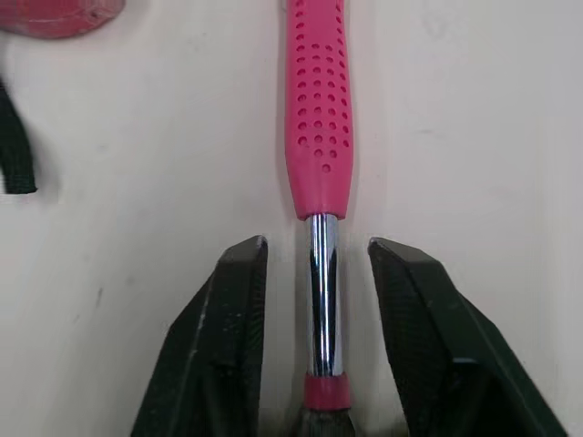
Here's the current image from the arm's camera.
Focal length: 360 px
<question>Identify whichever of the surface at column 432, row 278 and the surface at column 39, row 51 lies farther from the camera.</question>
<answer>The surface at column 39, row 51 is deeper.</answer>
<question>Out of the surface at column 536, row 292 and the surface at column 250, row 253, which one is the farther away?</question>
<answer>That's the surface at column 536, row 292.</answer>
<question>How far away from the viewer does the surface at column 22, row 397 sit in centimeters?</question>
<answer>The surface at column 22, row 397 sits about 9.2 centimeters away.</answer>
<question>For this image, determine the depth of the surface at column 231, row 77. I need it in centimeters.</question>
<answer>The surface at column 231, row 77 sits about 12.4 centimeters away.</answer>
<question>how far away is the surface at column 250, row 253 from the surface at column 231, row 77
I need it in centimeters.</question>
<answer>approx 7.2 centimeters</answer>
